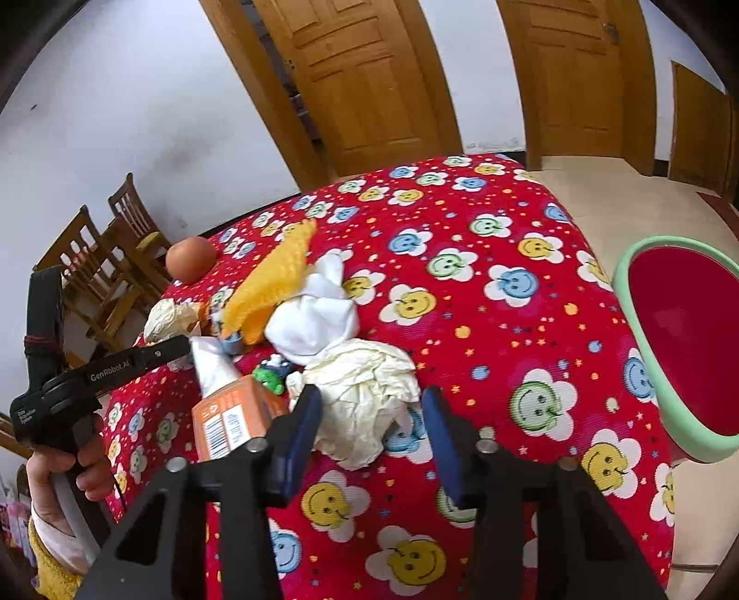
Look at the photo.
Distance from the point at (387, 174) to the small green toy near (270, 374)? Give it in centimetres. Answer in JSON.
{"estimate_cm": 30.2}

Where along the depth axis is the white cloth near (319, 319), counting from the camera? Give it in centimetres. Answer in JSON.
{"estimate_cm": 16.7}

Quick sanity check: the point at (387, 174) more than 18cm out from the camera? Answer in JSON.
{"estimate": true}

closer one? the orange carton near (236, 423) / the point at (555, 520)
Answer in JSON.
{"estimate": "point at (555, 520)"}

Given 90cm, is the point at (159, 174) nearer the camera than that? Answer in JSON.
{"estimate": false}

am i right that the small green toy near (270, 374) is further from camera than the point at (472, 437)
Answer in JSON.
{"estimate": true}

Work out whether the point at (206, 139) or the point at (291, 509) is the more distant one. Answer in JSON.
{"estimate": "point at (206, 139)"}

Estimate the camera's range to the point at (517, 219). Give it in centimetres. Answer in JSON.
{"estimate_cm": 21.4}

